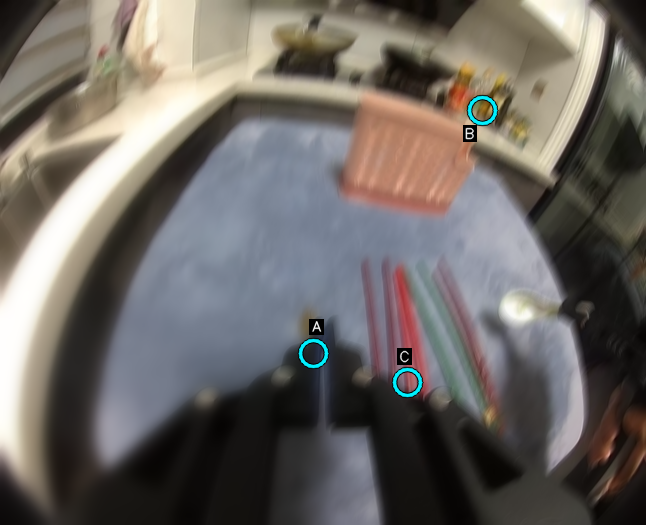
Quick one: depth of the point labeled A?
9.6 centimetres, roughly.
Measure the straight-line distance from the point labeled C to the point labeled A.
About 16.0 centimetres.
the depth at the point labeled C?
The camera is 20.8 centimetres from the point labeled C.
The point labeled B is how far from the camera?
86.0 centimetres, roughly.
